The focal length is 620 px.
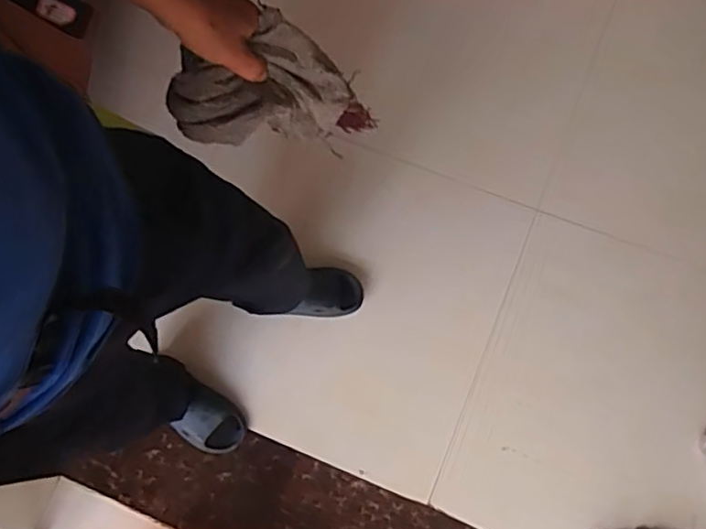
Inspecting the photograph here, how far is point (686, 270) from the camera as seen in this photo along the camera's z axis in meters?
1.462

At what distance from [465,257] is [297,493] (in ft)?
2.251

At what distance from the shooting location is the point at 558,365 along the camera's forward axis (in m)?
1.460

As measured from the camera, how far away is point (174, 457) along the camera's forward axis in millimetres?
1406

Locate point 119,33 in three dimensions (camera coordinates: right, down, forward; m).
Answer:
(-0.576, -0.569, 1.548)

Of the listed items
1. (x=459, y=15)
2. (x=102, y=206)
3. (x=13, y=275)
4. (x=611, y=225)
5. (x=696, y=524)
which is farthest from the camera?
(x=459, y=15)

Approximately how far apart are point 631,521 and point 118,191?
50.57 inches

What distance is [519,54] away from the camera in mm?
1879

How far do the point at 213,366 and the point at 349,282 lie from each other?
376mm

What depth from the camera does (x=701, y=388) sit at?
1.385 metres

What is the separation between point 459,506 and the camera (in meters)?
1.375

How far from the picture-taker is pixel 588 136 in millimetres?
1815

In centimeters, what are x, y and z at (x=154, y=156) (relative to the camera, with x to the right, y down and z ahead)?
(-21.2, -11.4, 66.5)

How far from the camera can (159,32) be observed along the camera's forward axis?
1.541m

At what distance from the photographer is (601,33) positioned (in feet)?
5.940

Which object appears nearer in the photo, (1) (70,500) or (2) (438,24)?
(1) (70,500)

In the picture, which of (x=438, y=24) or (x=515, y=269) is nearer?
(x=515, y=269)

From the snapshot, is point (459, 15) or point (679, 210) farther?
point (459, 15)

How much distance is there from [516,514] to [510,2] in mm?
1411

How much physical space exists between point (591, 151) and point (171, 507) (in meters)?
1.467

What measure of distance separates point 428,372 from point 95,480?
81.3cm

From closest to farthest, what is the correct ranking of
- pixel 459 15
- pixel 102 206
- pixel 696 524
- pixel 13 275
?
pixel 13 275, pixel 102 206, pixel 696 524, pixel 459 15

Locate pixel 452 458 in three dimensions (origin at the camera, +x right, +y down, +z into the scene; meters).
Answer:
(0.228, 0.442, 1.413)
